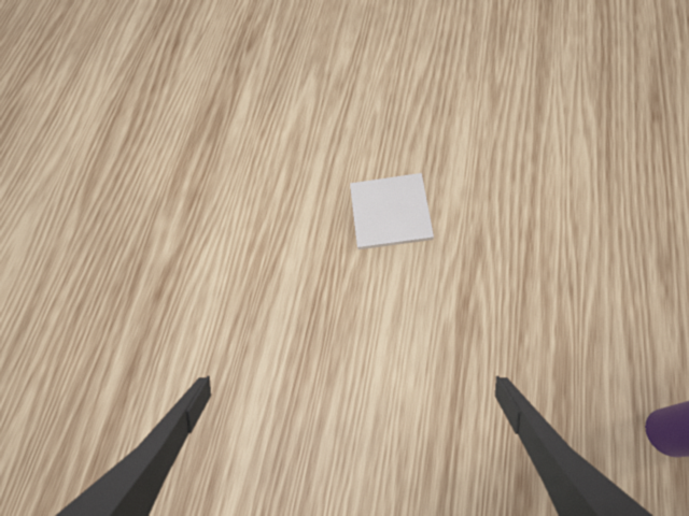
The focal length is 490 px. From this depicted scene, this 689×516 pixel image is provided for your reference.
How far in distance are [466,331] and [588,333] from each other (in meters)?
0.083

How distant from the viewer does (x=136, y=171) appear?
44.9 centimetres

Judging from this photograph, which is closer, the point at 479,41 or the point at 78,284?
the point at 78,284

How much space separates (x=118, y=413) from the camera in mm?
359

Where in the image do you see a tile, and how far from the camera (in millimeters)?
[391,212], 395 millimeters

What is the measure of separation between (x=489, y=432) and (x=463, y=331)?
70 mm

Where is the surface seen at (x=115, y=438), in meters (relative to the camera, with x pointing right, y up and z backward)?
(-0.164, -0.129, -0.351)

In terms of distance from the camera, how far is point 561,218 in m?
0.381

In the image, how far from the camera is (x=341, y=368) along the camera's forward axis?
0.353 m

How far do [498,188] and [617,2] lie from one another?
0.238 meters

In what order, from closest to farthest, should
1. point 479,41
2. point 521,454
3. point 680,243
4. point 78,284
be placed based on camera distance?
point 521,454
point 680,243
point 78,284
point 479,41

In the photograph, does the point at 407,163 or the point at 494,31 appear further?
the point at 494,31

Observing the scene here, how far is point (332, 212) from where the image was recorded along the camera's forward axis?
0.407 m

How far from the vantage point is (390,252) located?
0.386 m

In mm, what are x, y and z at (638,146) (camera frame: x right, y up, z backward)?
(239, 91, -399)

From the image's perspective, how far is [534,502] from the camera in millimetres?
305

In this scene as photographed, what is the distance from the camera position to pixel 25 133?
0.485 metres
